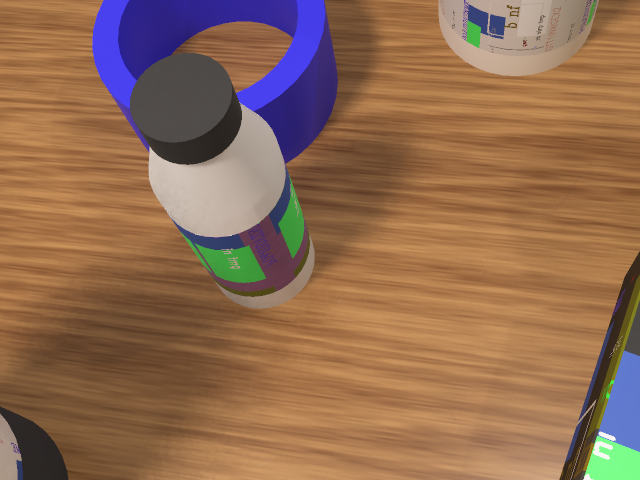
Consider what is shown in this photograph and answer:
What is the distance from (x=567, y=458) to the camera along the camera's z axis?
0.974 ft

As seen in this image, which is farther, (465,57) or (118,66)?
(465,57)

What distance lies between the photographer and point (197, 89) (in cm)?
23.7

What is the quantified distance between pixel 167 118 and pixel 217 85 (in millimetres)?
17

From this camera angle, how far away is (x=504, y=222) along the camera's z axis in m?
0.34

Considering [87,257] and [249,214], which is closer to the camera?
[249,214]

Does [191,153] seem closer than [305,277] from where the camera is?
Yes

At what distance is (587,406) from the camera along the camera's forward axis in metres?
0.29

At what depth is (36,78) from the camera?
0.40 metres

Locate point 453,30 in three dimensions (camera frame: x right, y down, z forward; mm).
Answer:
(59, -92, 366)

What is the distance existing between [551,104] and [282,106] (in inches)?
4.72

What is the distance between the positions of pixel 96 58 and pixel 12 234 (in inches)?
3.53

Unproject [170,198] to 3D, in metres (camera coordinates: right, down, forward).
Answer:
(-0.047, -0.013, 0.261)

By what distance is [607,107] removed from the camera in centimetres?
35.7

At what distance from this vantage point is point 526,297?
1.079ft

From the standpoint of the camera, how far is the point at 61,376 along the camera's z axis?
1.117 feet
